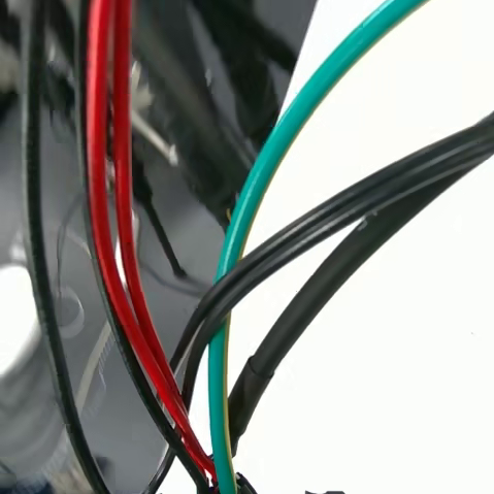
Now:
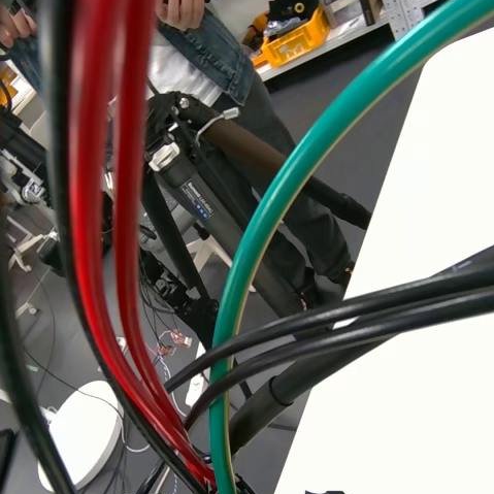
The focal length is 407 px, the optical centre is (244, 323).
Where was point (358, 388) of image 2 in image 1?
[291, 208]
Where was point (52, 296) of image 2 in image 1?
out of view
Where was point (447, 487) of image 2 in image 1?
[371, 280]
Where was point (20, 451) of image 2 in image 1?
out of view
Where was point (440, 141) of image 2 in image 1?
out of view
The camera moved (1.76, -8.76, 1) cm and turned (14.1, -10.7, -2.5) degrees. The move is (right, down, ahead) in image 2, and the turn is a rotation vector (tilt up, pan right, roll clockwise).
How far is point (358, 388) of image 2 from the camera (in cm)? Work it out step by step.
In image 1: (291, 208)
Lens distortion: small
With the camera's turn undone = (291, 208) rotated by (-14.1, 10.7, 2.5) degrees = (371, 313)
Parallax in y = 313 − 388 = -75 px
Pixels from centre = 313 − 323 = -10 px
Depth = (focal length × move down − pixels from centre × move ahead) / parallax = (407 × (-8.76) − (-10) × 1) / (-75) = (-3565.32 − (-10)) / (-75) = -3555.32 / (-75) = 47.4 cm
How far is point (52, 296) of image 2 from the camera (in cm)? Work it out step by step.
In image 1: out of view, so can't triangulate
Depth ≈ 296.0 cm
